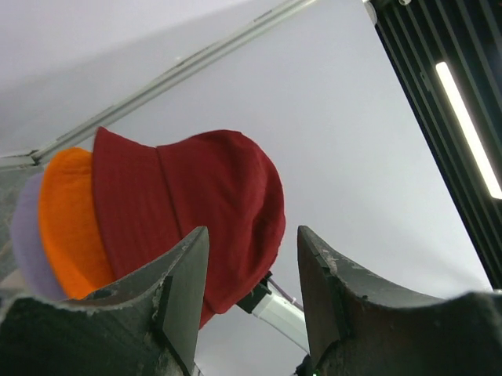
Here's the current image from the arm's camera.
Which of the fabric near (35, 269) and the dark red hat near (213, 179) is the more distant one from the gripper's fingertips?

the fabric

From the camera's view, is my hand to the left of the orange hat near (70, 235)?

nope

